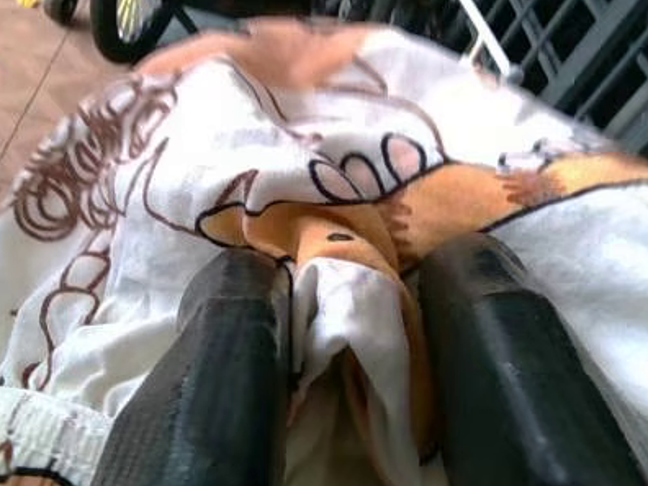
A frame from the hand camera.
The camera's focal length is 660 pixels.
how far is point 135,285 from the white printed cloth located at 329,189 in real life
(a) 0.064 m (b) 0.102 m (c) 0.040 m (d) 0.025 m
(c)
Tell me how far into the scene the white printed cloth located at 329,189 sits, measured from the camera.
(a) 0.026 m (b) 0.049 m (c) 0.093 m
(c)
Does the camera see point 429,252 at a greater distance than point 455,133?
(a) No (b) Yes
(a)
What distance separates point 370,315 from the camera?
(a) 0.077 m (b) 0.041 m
(a)
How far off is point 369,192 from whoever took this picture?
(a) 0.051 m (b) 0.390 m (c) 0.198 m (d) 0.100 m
(d)
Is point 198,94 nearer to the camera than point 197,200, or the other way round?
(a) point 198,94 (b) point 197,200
(b)
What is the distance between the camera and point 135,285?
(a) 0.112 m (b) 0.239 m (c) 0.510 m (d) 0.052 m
(a)
